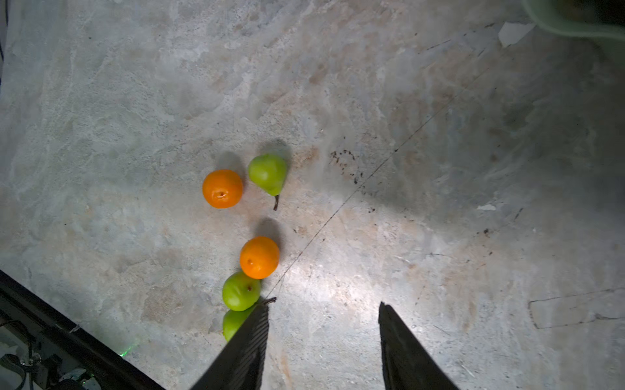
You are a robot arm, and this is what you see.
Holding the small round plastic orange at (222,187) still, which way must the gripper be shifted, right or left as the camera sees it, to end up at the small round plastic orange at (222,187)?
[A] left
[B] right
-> [A] left
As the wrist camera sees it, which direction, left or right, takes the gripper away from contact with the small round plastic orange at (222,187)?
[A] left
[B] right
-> [B] right
